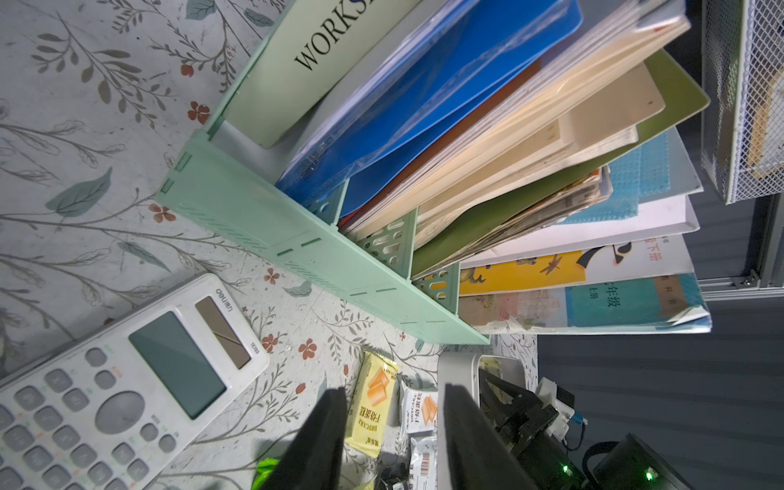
### What is the distance that the fingertips are from the white calculator? Tell me briefly.
I'd put it at 15.4 centimeters.

### Along the approach direction, how far is the mint file organiser at 210,188 past the fingertips? Tell me briefly.
Looks like 9.0 centimeters.

### In this wrist-cam shot, should you move up or down to point straight at the mint file organiser at 210,188? Tell me briefly.
Up, toward the mint file organiser at 210,188.

### is the mint file organiser at 210,188 more right than the gripper fingers
True or false?
False

